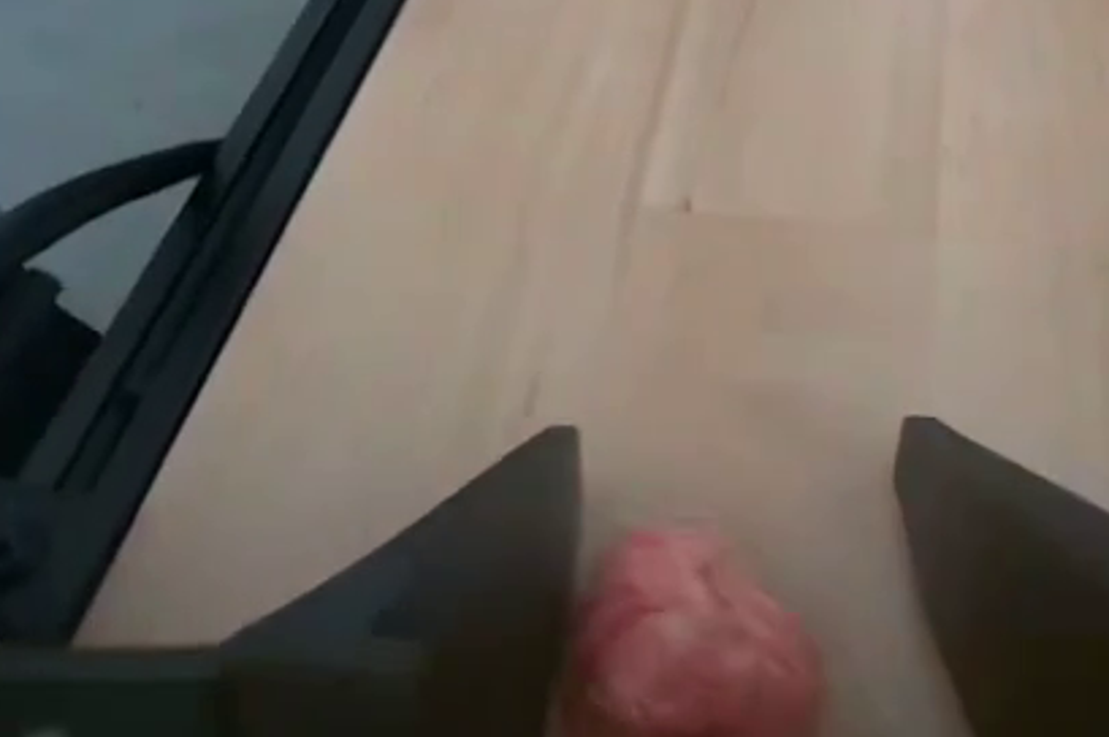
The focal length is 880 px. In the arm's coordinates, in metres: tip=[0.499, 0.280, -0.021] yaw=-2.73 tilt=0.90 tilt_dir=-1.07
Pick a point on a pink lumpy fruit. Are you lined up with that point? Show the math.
Pink lumpy fruit: pixel (690, 648)
Where the gripper would land if lowered straight down: (751, 451)
Gap right in the image ≈ -0.007 m
Gap up in the image ≈ -0.025 m
Image right, in the arm's axes = (cos(yaw), sin(yaw)) = (cos(-2.73), sin(-2.73)) = (-0.916, -0.400)
Image up, in the arm's axes = (-sin(yaw), cos(yaw)) = (0.400, -0.916)
Move = gap right × image right + gap up × image up = -0.007 × (-0.916, -0.400) + (-0.025) × (0.400, -0.916) = (-0.004, 0.026) m
Goal = tip + move = (0.499, 0.280) + (-0.004, 0.026) = (0.495, 0.306) m
Distance to move = √((-0.004)² + 0.026²) = 0.026 m
Lined up (within 0.02 m)? 0.026 ≥ 0.02, so no
